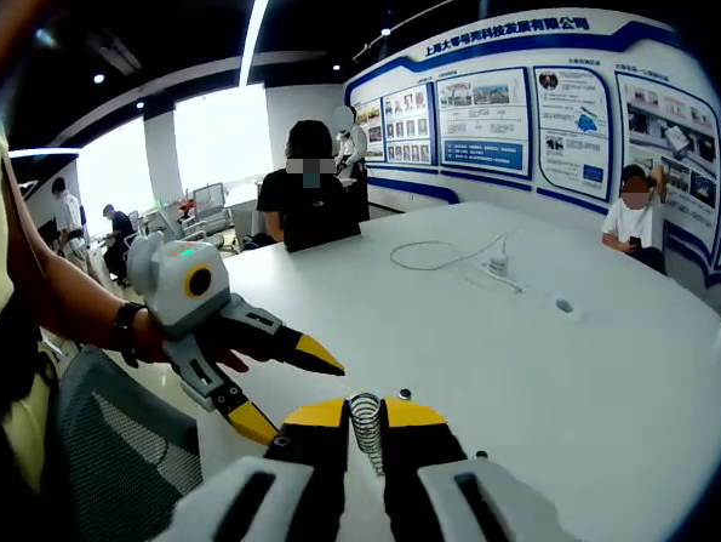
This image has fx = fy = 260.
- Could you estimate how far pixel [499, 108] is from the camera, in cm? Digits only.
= 175.2
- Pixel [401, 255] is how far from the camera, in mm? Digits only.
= 611
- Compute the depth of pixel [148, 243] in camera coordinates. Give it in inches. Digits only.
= 6.0
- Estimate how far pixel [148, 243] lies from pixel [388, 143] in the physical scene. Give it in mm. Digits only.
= 3944
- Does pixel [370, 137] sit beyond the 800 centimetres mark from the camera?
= no
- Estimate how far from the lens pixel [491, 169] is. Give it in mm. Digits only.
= 2148
